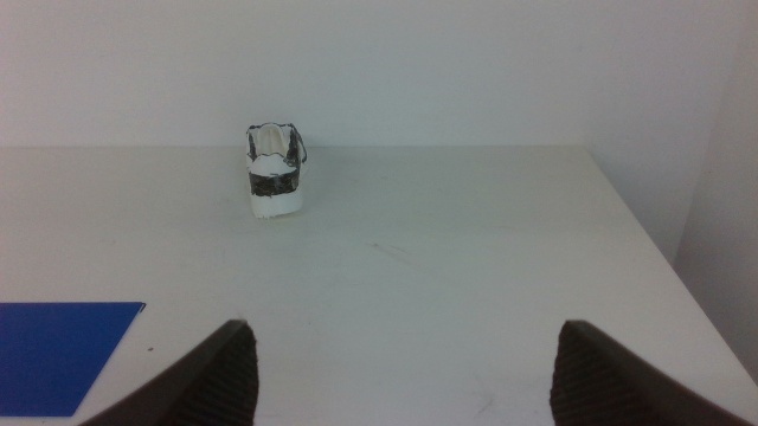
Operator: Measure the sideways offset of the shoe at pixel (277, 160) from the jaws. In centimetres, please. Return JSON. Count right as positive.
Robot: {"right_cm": -9.5}
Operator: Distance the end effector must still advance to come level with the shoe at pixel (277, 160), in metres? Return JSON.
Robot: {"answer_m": 0.343}
